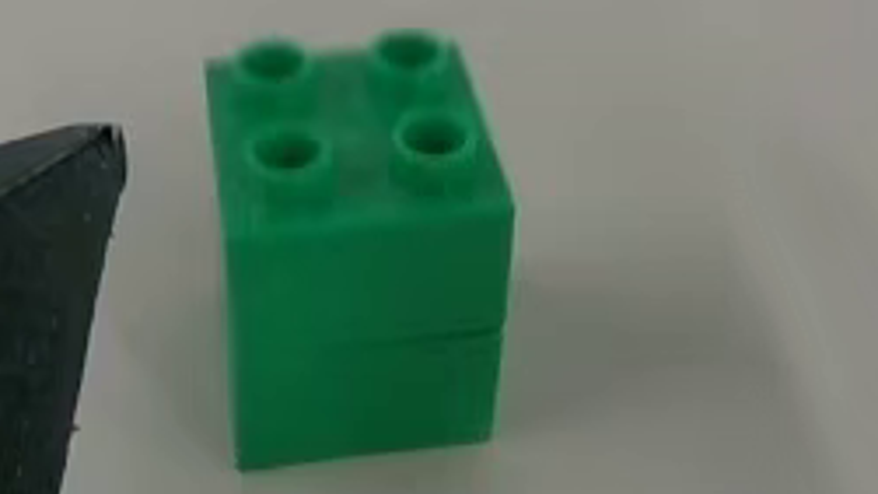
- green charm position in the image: no green charm in view
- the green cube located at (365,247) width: 0.03m
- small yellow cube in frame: no
